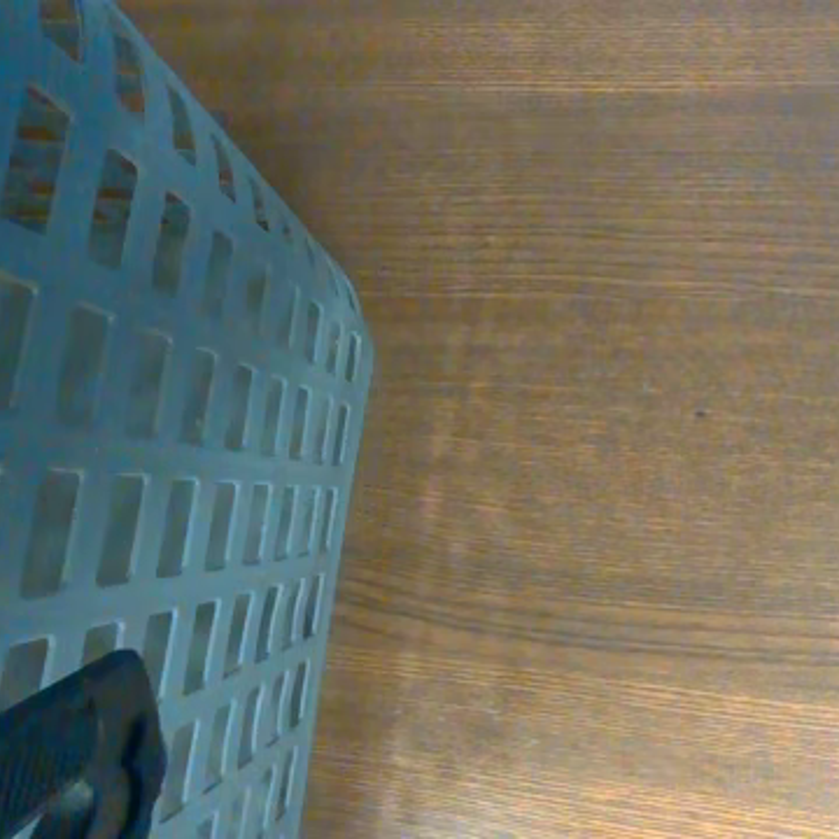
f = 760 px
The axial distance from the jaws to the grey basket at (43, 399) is 7.1 cm.
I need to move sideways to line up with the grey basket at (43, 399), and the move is 10.1 cm to the left.
